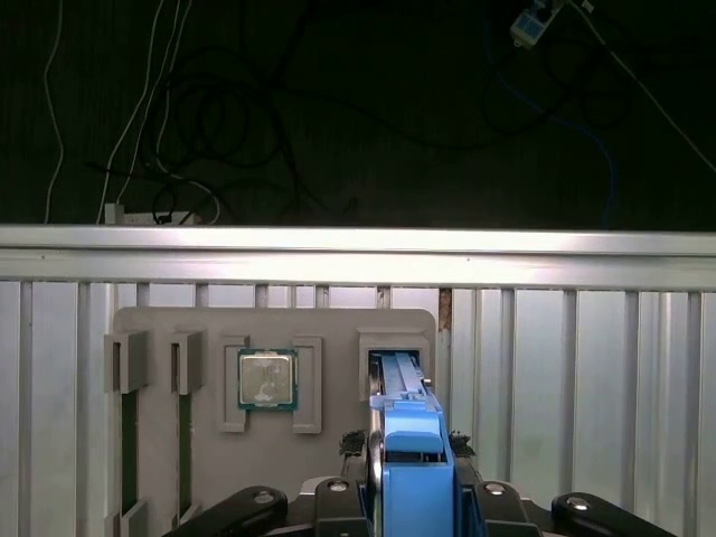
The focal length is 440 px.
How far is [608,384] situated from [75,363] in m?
0.35

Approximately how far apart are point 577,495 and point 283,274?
0.704 feet

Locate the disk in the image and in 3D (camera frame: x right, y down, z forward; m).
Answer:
[411, 442], at (0.016, 0.051, 0.134)

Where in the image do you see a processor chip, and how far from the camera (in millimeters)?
(267, 377), 269 millimeters

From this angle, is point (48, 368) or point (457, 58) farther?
point (457, 58)

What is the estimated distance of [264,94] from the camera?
112.3 cm

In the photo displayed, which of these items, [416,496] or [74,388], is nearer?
[416,496]

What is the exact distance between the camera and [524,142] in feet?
3.62

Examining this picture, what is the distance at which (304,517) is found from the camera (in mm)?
105

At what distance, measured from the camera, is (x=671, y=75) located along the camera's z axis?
1090 mm

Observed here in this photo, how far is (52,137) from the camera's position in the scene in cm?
116.1

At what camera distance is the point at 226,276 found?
11.42 inches

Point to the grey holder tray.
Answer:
(336, 324)

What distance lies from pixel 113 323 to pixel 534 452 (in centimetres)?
28.6

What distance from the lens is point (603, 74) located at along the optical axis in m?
1.09

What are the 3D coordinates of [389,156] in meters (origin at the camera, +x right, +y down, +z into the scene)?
(0.081, -0.297, 1.114)

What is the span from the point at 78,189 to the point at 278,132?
0.55 meters

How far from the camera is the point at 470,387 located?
28.7 cm

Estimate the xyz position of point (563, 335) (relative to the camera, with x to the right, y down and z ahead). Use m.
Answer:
(0.133, 0.039, 0.285)
